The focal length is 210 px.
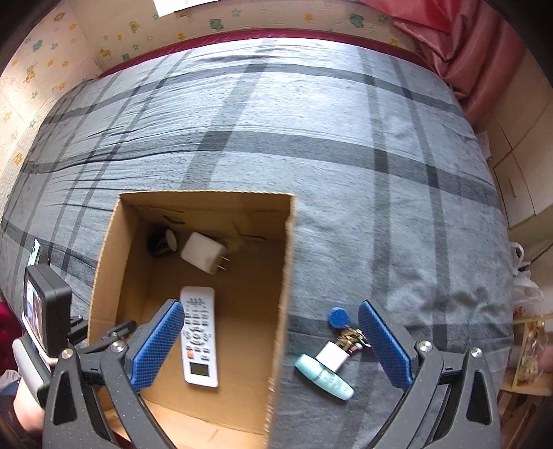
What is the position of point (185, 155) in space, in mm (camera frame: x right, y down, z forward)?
(-165, -159, 358)

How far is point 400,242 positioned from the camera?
0.276 meters

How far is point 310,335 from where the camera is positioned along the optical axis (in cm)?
25.0

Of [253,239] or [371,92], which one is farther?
[371,92]

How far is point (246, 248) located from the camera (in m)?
0.291

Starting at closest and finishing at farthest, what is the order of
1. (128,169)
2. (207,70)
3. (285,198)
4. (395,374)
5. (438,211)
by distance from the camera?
(395,374) < (285,198) < (438,211) < (128,169) < (207,70)

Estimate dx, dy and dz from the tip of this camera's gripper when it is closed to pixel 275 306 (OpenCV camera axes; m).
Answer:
(0.003, 0.049, 0.134)

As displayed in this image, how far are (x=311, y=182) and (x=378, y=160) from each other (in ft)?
0.450

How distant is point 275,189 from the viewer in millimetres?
318

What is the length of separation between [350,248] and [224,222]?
17.2 centimetres

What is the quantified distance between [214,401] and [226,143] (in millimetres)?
422

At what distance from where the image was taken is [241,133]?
36.2 cm

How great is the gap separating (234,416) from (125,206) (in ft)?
1.031

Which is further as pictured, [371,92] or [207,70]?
[207,70]

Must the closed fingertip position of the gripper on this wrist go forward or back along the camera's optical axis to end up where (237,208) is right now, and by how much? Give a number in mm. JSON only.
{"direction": "forward", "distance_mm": 85}

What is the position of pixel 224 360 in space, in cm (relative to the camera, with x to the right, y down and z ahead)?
(-6.3, 15.8, 24.2)

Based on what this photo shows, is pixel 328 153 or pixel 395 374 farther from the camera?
pixel 328 153

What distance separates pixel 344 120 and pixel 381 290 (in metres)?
0.325

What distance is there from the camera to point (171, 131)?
0.391m

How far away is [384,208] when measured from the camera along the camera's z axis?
0.297 meters

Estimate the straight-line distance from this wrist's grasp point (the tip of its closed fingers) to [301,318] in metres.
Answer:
0.148

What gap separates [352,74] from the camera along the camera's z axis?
41.1 centimetres

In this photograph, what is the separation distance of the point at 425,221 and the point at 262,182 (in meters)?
0.275

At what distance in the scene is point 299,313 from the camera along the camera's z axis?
26.0 centimetres

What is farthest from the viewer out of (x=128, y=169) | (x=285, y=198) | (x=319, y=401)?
(x=128, y=169)

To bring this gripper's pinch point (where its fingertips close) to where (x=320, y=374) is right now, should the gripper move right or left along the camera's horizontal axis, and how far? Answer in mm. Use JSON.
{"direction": "right", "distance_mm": 57}

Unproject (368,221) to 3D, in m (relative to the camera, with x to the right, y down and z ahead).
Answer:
(0.142, -0.027, 0.292)
